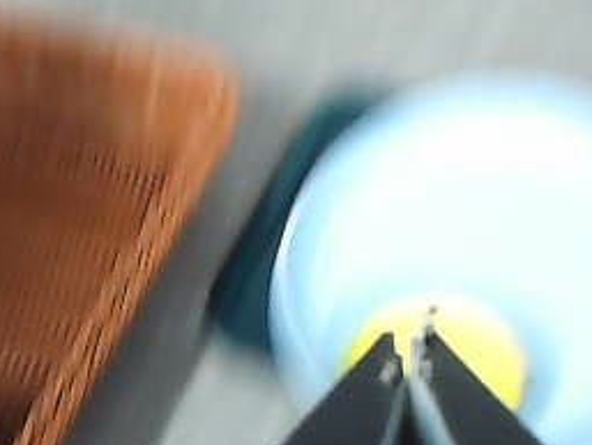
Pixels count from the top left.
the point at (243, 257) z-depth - 0.51 meters
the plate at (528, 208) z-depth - 0.49 meters
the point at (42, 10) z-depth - 0.62 meters
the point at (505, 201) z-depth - 0.49 meters
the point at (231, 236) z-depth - 0.52 meters
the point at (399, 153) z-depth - 0.50 meters
